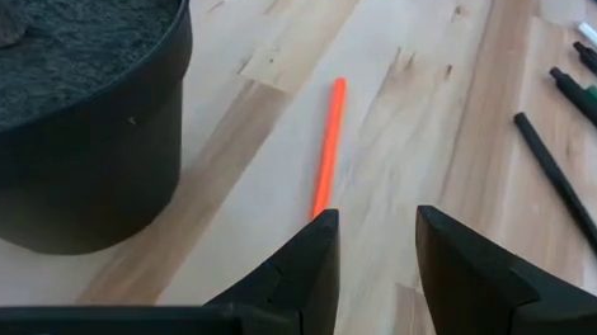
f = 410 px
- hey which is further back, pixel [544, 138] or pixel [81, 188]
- Pixel [544, 138], I'd say.
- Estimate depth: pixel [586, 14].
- Roughly 32.4 cm from the viewpoint.
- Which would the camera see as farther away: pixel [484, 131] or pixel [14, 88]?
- It would be pixel [484, 131].
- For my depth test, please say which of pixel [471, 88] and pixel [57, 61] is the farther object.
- That's pixel [471, 88].
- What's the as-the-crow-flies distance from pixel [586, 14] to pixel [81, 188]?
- The distance is about 39.1 cm.
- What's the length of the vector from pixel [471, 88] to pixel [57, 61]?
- 22.9 cm or so.
